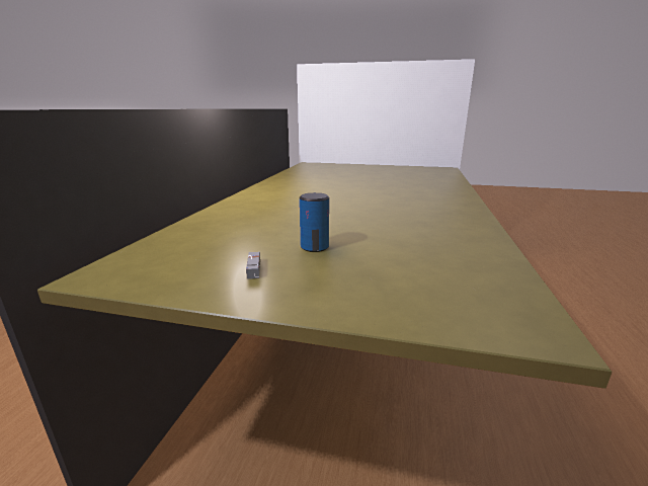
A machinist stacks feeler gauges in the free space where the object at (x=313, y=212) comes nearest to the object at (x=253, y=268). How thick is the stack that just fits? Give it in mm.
103 millimetres.
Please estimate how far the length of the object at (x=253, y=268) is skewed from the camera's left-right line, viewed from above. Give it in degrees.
82°.
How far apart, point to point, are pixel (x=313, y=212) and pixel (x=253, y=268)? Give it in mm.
182 millimetres.
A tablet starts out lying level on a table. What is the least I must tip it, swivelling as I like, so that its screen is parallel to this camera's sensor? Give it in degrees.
69°.
